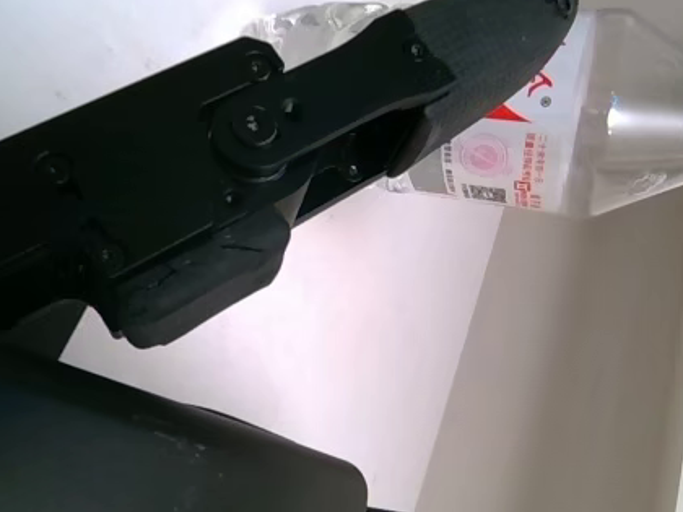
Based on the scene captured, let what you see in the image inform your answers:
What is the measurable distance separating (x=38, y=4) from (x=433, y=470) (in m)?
0.667

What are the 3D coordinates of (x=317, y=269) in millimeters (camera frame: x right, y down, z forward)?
(-12, 7, 319)

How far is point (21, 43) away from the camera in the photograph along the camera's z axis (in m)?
0.138

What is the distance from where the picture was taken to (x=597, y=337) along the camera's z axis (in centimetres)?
79.2

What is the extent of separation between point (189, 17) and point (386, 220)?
236mm

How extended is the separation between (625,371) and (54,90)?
2.535ft

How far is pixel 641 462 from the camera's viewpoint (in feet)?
2.410

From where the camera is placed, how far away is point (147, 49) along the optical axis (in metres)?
0.175

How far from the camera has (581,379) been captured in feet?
2.527

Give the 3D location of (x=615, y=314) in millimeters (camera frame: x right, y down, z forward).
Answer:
(342, 74, 803)

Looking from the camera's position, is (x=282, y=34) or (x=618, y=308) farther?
(x=618, y=308)

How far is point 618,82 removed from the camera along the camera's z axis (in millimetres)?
215

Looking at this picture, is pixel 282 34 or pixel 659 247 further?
pixel 659 247

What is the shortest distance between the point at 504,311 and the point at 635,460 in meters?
0.228

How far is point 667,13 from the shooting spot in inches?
33.94

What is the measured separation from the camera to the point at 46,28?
14.4cm

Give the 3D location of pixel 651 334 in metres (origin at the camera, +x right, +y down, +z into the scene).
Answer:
(0.385, 0.098, 0.797)

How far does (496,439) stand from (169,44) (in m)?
0.655

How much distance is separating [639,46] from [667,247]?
0.689 m

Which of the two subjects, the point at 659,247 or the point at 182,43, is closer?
the point at 182,43

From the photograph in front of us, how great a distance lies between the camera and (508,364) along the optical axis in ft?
2.525
